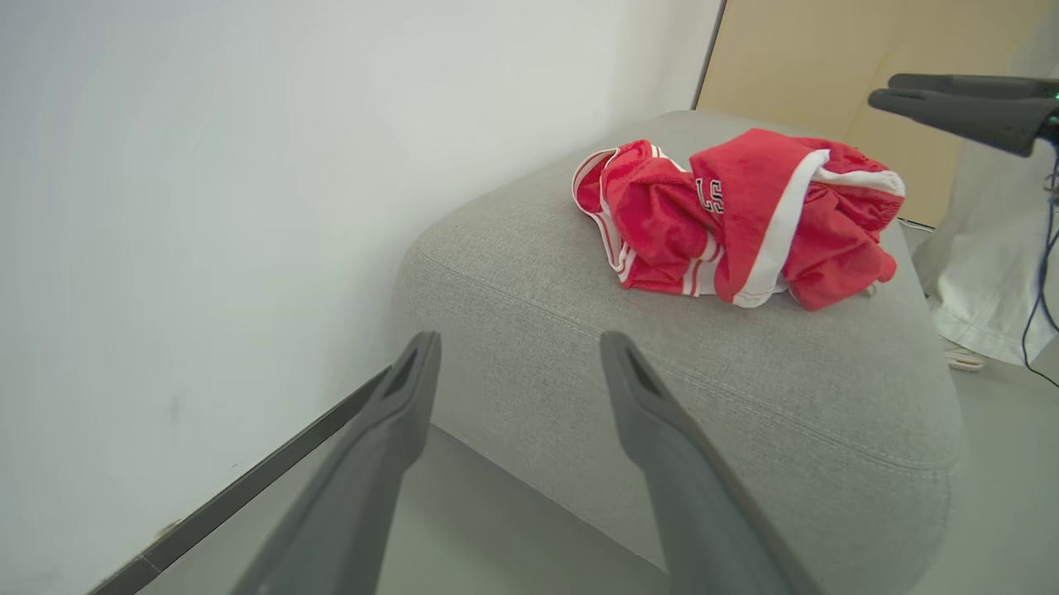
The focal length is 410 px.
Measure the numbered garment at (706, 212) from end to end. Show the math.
Actual size ≈ 27.9 cm
Opposite edges: (574, 198), (879, 232)
Size in the image = √((879 - 574)² + (232 - 198)²) = 307 px
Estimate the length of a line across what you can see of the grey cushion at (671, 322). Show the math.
Actual size ≈ 52.8 cm
Opposite edges: (479, 198), (952, 504)
Size in the image = √((952 - 479)² + (504 - 198)²) = 563 px
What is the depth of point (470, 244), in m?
0.44
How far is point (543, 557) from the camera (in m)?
0.54
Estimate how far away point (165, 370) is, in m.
0.41
